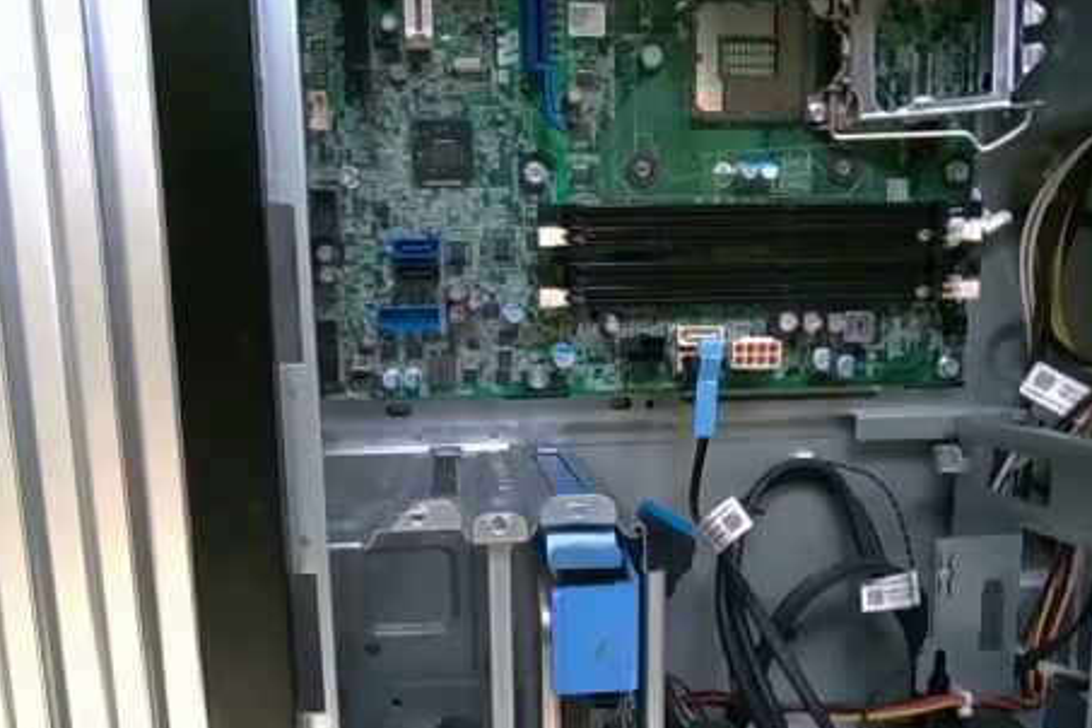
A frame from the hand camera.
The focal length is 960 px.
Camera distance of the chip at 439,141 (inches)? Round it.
13

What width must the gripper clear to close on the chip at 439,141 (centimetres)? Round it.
2

